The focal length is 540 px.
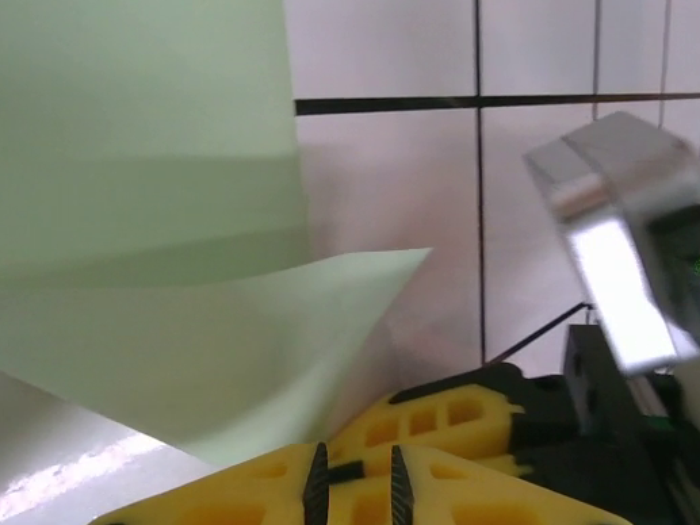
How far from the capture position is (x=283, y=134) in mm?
129

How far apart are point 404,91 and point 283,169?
0.165 ft

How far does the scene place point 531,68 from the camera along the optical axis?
0.206m

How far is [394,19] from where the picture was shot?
151mm

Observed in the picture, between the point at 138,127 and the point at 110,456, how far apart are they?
0.218ft

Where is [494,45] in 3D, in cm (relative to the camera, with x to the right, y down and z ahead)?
(5.1, -7.6, 18.7)

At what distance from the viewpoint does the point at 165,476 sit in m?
0.117

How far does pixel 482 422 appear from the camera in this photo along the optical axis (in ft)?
0.428

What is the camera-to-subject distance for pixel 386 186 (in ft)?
0.514

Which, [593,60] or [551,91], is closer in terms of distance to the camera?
[551,91]

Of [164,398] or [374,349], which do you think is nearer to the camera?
[164,398]

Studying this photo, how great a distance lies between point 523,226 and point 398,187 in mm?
80

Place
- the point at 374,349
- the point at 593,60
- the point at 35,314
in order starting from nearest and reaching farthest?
the point at 35,314, the point at 374,349, the point at 593,60

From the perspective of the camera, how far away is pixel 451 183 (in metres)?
0.179

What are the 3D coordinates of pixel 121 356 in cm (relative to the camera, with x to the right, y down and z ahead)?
(-4.6, 1.9, 10.6)

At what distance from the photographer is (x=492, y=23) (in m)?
0.184

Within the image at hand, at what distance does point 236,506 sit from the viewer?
6.9 cm

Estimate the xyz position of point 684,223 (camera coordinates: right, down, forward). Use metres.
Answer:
(0.050, -0.006, 0.080)

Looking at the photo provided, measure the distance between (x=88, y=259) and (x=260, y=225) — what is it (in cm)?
4.0

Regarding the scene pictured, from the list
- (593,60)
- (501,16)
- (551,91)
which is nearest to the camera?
(501,16)

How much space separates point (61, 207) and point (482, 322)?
0.500 feet

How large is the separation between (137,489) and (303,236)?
0.069 metres

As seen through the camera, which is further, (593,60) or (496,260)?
(593,60)
